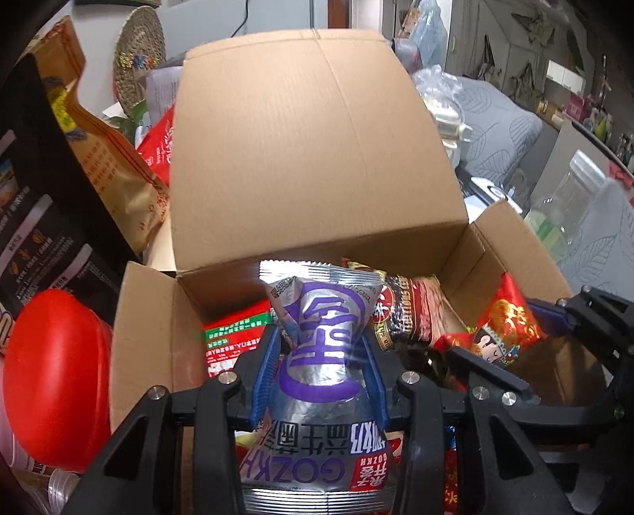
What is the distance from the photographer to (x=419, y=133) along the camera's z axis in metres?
0.17

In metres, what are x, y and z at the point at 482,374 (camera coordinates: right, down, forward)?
(0.075, 0.048, 0.082)

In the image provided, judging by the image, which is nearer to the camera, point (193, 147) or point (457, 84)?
point (193, 147)

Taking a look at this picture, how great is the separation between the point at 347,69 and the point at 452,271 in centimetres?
21.8

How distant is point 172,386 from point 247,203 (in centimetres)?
12.0

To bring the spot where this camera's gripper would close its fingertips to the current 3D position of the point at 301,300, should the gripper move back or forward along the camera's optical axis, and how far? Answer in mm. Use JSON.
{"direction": "back", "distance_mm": 31}

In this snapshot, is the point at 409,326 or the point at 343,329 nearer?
the point at 343,329

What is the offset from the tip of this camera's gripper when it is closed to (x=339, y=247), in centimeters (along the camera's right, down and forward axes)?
(1.6, -4.9, 3.1)

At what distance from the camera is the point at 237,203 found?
14.9cm

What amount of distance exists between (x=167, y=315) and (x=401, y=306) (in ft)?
0.44

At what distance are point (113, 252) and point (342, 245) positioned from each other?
169mm

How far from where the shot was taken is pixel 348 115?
163mm

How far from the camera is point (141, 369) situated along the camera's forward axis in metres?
0.09

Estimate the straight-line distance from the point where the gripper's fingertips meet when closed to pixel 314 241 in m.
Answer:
0.06

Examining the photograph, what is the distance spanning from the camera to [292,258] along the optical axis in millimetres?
158

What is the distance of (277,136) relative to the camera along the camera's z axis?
15.5 centimetres

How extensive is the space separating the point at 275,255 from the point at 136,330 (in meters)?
0.10

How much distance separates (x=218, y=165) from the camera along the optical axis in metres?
0.15

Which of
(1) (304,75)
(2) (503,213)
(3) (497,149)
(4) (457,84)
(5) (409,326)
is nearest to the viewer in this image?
(5) (409,326)

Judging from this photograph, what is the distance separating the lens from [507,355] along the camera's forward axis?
0.09 meters

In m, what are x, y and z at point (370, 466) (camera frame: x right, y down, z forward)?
(0.019, 0.068, 0.061)

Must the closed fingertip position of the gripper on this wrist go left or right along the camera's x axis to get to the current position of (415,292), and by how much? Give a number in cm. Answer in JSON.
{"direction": "right", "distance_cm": 5.8}

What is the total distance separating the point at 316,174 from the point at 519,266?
16.3 centimetres

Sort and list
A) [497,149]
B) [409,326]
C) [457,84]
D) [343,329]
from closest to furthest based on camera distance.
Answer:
[343,329] → [409,326] → [457,84] → [497,149]

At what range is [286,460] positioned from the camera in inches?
2.38

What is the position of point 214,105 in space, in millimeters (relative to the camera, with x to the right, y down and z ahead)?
(-81, -131, 151)

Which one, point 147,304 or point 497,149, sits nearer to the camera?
point 147,304
